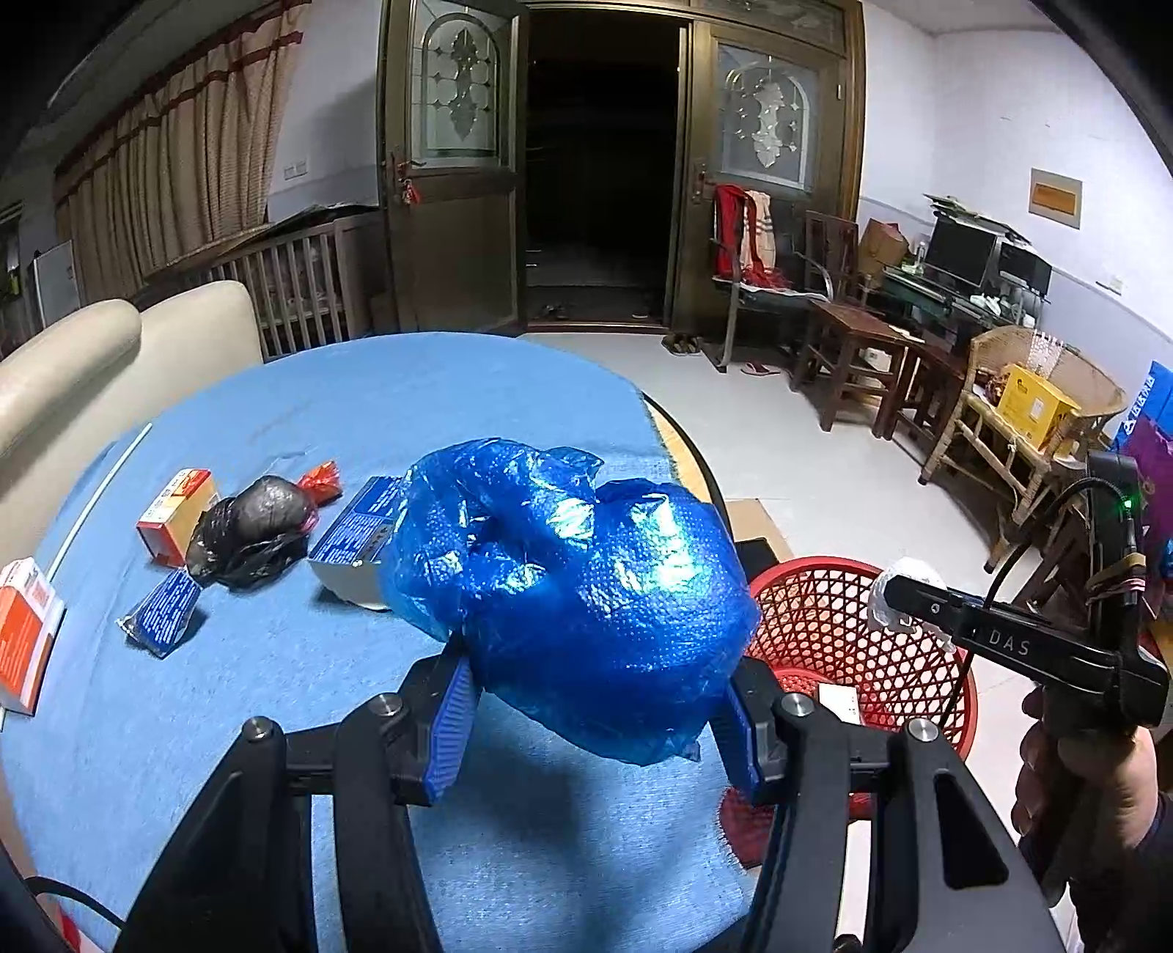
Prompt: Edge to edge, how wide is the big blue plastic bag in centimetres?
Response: 5.7 centimeters

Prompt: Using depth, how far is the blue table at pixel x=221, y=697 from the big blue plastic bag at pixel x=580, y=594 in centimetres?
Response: 26.5 centimeters

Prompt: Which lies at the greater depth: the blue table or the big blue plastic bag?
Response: The blue table

